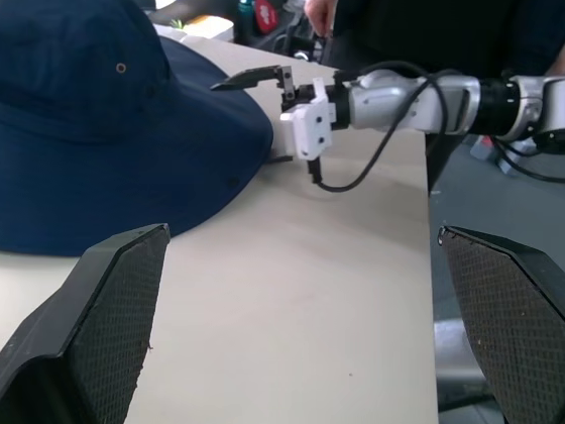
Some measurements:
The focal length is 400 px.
Query: I'm trying to tell which is farther from the camera, the spot at pixel (362, 102) or the spot at pixel (81, 116).
Result: The spot at pixel (362, 102)
Query: what is distance of the spot at pixel (520, 30) to the camera
Result: 29.8 inches
Query: What's the distance to the spot at pixel (420, 364) from the camera position?
Result: 12.3 inches
Query: How far is the spot at pixel (75, 344) from me, looking through this camera?
Result: 2.3 inches
Query: The spot at pixel (75, 344) from the spot at pixel (81, 116), distance?
Result: 12.6 inches
Query: how much deeper in the frame is the spot at pixel (453, 279) than the spot at pixel (524, 288)
Result: 1.0 inches
Query: Say how far the spot at pixel (453, 279) is from the spot at pixel (362, 102).
Result: 12.7 inches
